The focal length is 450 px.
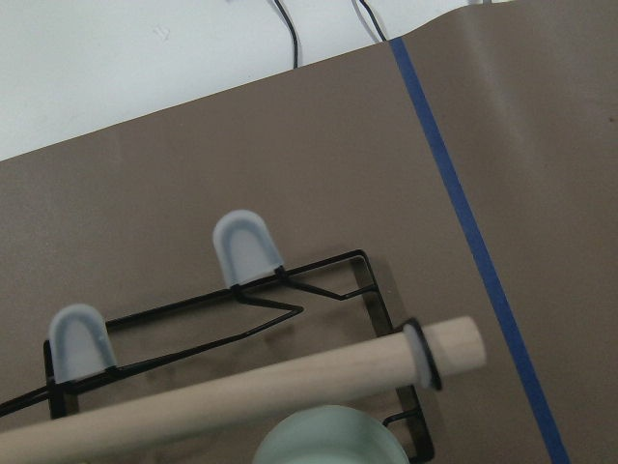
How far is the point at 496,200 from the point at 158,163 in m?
0.250

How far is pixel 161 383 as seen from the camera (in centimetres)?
30.4

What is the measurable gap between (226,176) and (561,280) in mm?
241

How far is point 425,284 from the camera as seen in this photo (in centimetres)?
29.8

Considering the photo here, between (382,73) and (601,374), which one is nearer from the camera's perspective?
(601,374)

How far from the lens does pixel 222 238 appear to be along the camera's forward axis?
155mm

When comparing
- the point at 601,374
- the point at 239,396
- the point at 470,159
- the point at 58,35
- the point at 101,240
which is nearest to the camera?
the point at 239,396

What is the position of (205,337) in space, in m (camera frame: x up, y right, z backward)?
(-0.072, -0.072, -0.310)

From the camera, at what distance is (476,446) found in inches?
10.63

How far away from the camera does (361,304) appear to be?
0.987 ft

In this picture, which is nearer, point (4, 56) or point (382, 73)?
point (382, 73)

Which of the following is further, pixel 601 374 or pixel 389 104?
pixel 389 104

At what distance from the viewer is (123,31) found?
509mm

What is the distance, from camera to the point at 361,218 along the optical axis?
1.035ft

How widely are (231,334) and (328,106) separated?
182 mm

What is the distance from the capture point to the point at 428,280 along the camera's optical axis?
29.9 centimetres

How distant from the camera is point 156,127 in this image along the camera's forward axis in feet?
1.167

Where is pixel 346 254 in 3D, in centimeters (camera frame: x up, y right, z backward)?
(-1.4, 2.5, -30.4)

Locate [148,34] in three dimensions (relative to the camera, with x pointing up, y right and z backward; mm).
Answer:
(225, -181, -504)

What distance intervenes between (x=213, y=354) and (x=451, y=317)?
0.160 m

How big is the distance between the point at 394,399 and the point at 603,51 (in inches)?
11.33

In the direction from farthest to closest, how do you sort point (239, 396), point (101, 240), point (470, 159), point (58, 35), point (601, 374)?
point (58, 35) > point (101, 240) > point (470, 159) > point (601, 374) > point (239, 396)

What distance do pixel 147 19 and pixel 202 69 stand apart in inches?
3.92
